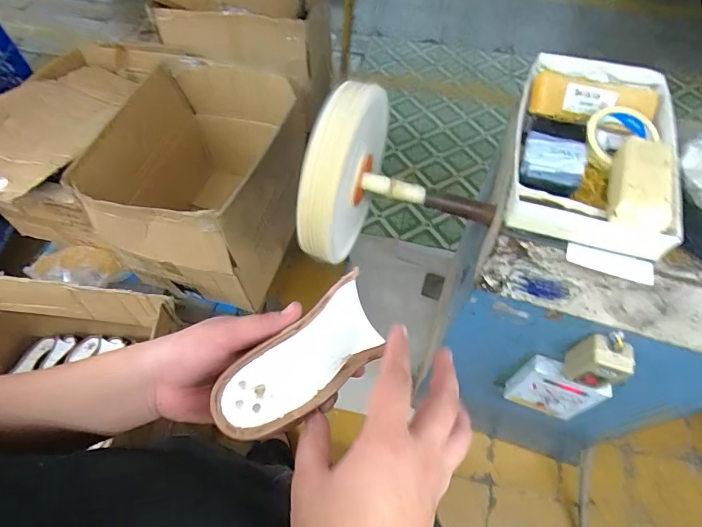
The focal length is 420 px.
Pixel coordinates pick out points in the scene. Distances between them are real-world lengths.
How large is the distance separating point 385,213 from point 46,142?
120.9 cm

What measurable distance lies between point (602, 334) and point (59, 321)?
4.346 ft

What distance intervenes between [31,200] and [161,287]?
1.311 ft

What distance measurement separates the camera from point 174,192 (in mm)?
1201

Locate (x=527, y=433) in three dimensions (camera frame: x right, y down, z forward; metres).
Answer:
(0.506, 0.488, 1.209)

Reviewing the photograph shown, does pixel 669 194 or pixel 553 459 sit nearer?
pixel 669 194

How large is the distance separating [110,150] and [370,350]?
96.3cm

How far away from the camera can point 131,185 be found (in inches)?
41.70

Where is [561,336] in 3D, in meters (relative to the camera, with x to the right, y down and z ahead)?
(0.354, 0.123, 0.711)

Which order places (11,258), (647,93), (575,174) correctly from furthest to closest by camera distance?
(11,258), (647,93), (575,174)

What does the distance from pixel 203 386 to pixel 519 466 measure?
4.033 ft

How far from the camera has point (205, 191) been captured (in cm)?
132.1

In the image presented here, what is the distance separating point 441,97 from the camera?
222.8cm

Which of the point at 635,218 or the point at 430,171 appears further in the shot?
the point at 430,171

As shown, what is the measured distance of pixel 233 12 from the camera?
50.23 inches

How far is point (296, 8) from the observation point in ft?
4.171

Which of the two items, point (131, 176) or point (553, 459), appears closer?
point (131, 176)

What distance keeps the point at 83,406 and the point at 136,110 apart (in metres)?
0.916

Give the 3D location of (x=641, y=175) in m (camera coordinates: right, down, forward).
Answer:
(0.344, -0.104, 0.500)

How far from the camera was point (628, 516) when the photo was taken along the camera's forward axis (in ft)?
4.204

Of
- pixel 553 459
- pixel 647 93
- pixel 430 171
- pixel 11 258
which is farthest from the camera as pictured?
pixel 430 171

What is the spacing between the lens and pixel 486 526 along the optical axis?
121.9 cm

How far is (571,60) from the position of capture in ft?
2.107
